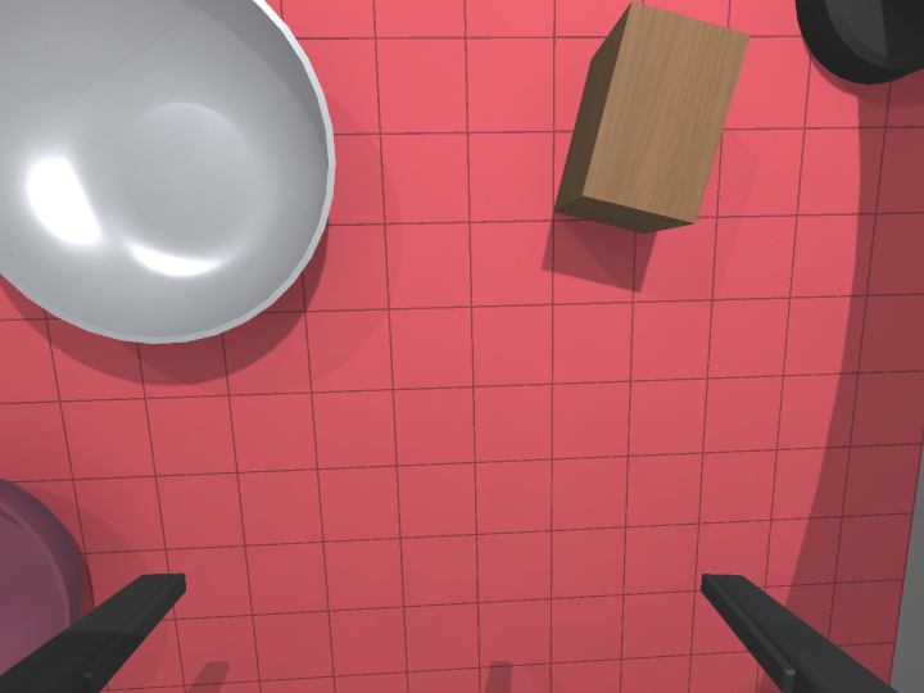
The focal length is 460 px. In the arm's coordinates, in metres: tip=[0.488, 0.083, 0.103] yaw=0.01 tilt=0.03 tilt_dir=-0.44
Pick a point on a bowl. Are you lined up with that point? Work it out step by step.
Bowl: at (158, 162)
Spot straight below the gripper: (443, 392)
Gap right in the image ≈ -0.143 m
Gap up in the image ≈ 0.116 m
Image right, in the arm's axes = (cos(yaw), sin(yaw)) = (cos(0.01), sin(0.01)) = (1.000, 0.010)
Image up, in the arm's axes = (-sin(yaw), cos(yaw)) = (-0.010, 1.000)
Move = gap right × image right + gap up × image up = -0.143 × (1.000, 0.010) + 0.116 × (-0.010, 1.000) = (-0.144, 0.115) m
Target = tip + move = (0.488, 0.083) + (-0.144, 0.115) = (0.344, 0.198) m
Length of the move = √((-0.144)² + 0.115²) = 0.184 m
Lined up (within 0.02 m)? 0.184 ≥ 0.02, so no
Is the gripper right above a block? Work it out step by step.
Block: at (651, 121)
Spot straight below the gripper: (443, 392)
Gap right in the image ≈ 0.084 m
Gap up in the image ≈ 0.128 m
Image right, in the arm's axes = (cos(yaw), sin(yaw)) = (cos(0.01), sin(0.01)) = (1.000, 0.010)
Image up, in the arm's axes = (-sin(yaw), cos(yaw)) = (-0.010, 1.000)
Move = gap right × image right + gap up × image up = 0.084 × (1.000, 0.010) + 0.128 × (-0.010, 1.000) = (0.083, 0.129) m
Target = tip + move = (0.488, 0.083) + (0.083, 0.129) = (0.571, 0.212) m
Length of the move = √(0.083² + 0.129²) = 0.153 m
Lined up (within 0.02 m)? 0.153 ≥ 0.02, so no
